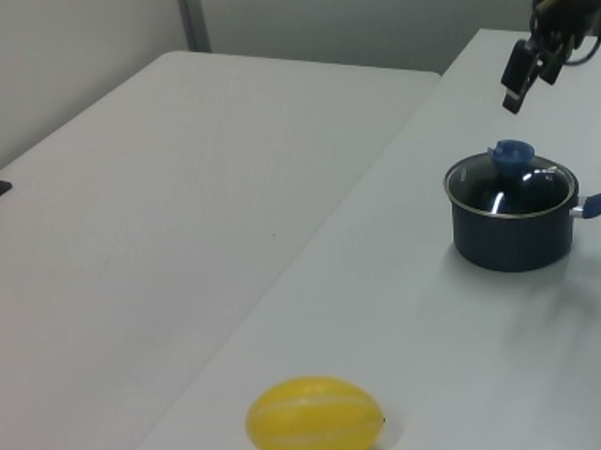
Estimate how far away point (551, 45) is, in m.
1.089
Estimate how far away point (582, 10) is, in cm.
104.2
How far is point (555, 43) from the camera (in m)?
1.094
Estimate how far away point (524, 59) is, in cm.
107.0
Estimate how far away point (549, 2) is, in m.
1.048
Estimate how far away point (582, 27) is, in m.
1.064
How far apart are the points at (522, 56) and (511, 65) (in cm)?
2.0
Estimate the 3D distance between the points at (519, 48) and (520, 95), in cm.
7.6
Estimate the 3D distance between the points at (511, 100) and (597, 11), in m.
0.142
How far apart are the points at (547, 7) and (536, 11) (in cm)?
1.9
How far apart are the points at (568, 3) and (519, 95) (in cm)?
13.0
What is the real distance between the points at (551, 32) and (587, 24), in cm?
4.0
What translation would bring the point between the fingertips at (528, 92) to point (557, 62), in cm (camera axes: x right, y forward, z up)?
3.5, 0.0, 3.7
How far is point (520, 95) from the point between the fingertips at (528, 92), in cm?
5.3
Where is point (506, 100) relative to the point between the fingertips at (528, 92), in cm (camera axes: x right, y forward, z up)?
-3.1, -4.1, -1.8
